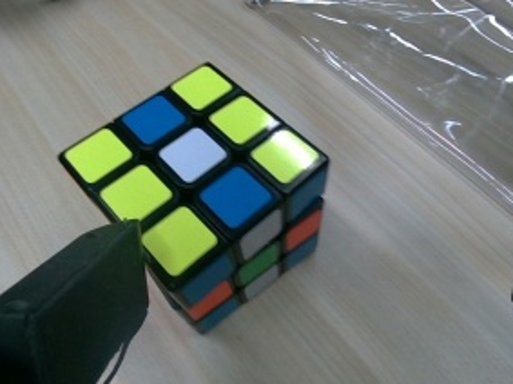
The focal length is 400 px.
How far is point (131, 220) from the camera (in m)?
0.082
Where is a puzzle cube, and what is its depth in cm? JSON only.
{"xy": [198, 165], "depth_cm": 11.0}
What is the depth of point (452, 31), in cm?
22.7
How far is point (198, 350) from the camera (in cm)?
13.9
